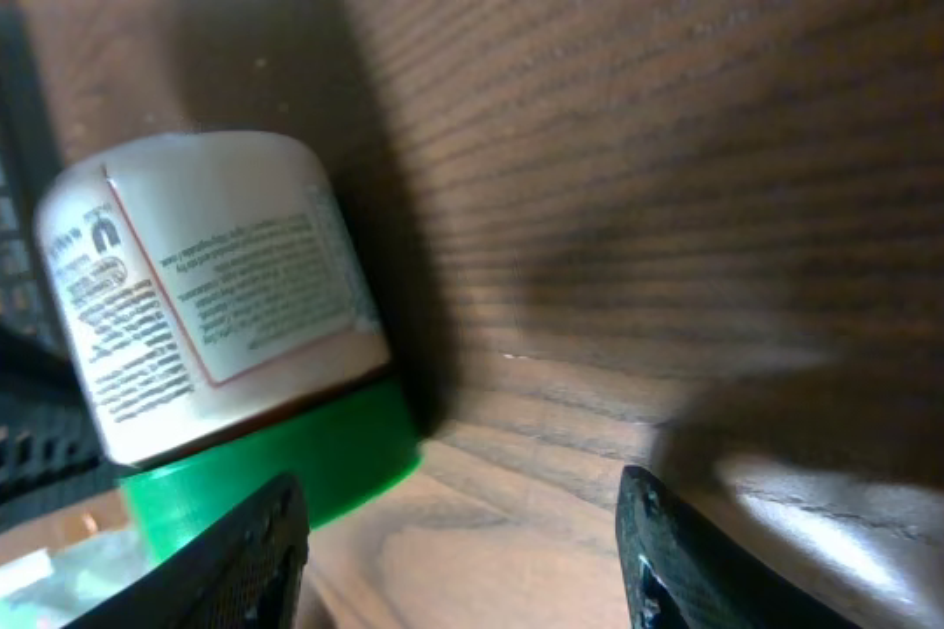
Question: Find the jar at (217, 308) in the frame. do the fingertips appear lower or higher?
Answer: In the frame, the fingertips appear lower than the jar at (217, 308).

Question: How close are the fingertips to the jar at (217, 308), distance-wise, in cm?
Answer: The fingertips are 5.8 cm from the jar at (217, 308).

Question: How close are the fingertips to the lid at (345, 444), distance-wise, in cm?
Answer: The fingertips are 3.0 cm from the lid at (345, 444).

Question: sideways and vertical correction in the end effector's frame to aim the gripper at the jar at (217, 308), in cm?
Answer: In gripper coordinates, pointing the fingers straight at the jar at (217, 308) calls for a shift of 4.4 cm to the left and 2.7 cm up.

